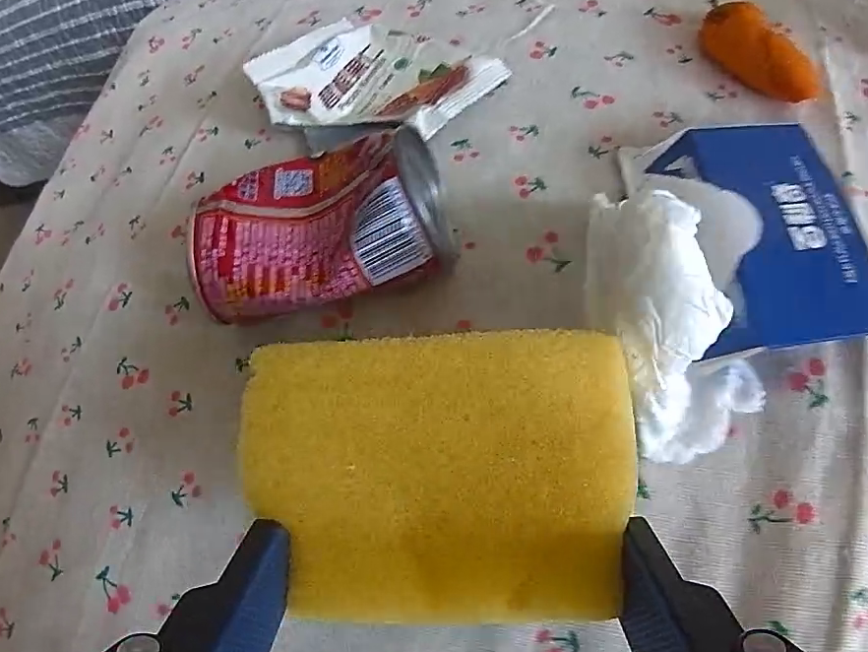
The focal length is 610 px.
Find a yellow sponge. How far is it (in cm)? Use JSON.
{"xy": [445, 480], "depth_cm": 11.3}
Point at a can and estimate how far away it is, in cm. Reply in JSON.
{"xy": [346, 222], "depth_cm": 18.3}
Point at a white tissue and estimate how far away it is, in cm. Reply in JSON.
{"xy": [652, 293], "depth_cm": 14.3}
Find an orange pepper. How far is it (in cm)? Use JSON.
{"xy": [740, 34], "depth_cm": 20.6}
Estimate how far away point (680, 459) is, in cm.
16.5
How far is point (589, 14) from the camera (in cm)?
25.3
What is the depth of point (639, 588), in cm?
9.8
